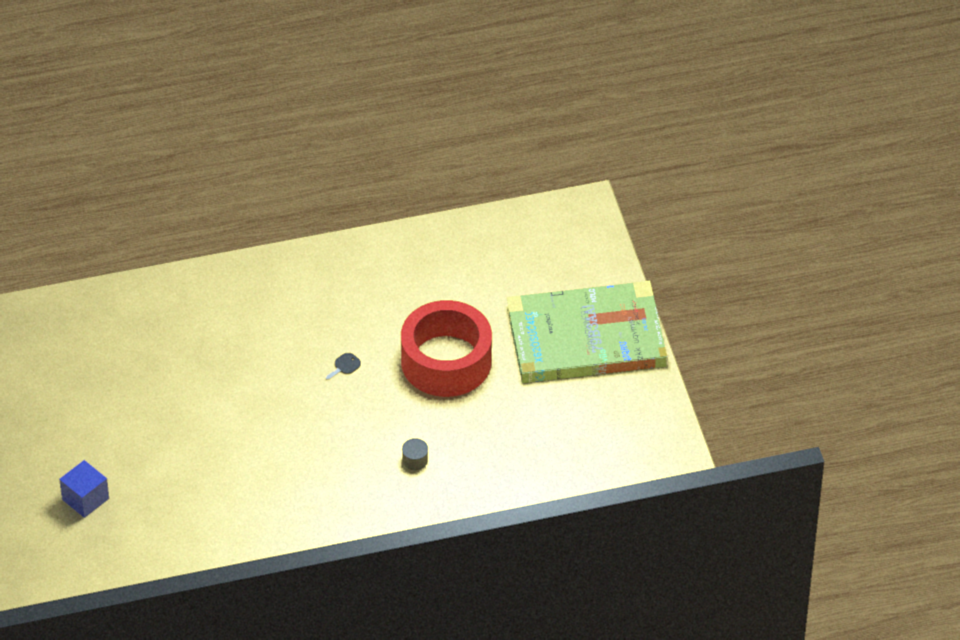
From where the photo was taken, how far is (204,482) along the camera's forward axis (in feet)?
14.791

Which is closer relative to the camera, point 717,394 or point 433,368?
point 433,368

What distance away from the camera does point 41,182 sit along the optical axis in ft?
18.902

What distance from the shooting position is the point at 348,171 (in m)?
5.777

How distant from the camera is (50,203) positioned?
5.735 meters

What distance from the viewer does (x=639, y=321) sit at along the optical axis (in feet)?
15.221

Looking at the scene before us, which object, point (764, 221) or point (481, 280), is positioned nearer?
point (481, 280)

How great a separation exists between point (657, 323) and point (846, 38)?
1.423 m

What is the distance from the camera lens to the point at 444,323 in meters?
4.630

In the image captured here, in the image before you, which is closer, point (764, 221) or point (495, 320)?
point (495, 320)

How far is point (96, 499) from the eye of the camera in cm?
447.2

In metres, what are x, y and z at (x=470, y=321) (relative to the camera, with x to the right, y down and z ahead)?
(-0.011, 0.002, 4.609)

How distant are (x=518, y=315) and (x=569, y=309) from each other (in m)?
0.060

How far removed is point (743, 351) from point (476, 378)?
104.3 cm

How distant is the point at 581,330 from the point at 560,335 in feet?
0.084

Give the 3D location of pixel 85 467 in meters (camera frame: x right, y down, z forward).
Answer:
(-0.443, 0.166, 4.473)

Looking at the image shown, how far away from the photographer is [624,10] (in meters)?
5.989
